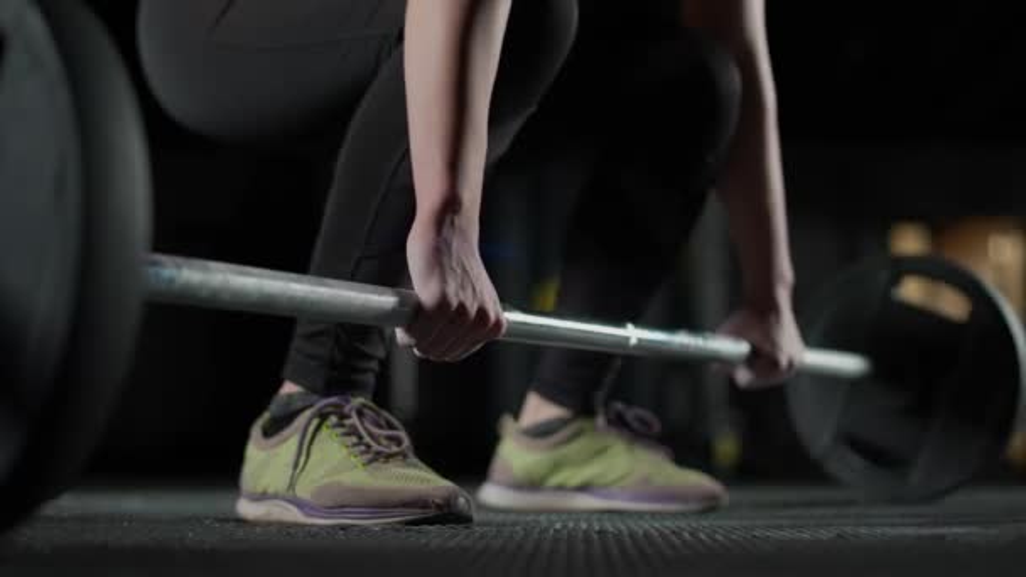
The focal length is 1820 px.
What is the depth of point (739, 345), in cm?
275.1
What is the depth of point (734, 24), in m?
2.835
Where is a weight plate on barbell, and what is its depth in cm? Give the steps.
Position in the image: (912, 378)
Edges: (873, 498), (949, 262)
Span in pixels = √((949 - 873)² + (498 - 262)²) = 248 px
Actual span ≈ 42.8 cm
Distance from the camera = focal length × actual span / span in pixels = 1820 × 42.8 / 248 = 314.1 cm
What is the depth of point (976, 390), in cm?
306.7
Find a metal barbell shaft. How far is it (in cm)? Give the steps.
Position in the image: (404, 306)
Edges: (145, 275), (869, 366)
Span in pixels = √((869 - 145)² + (366 - 275)²) = 730 px
Actual span ≈ 83.4 cm
Distance from the camera = focal length × actual span / span in pixels = 1820 × 83.4 / 730 = 207.9 cm
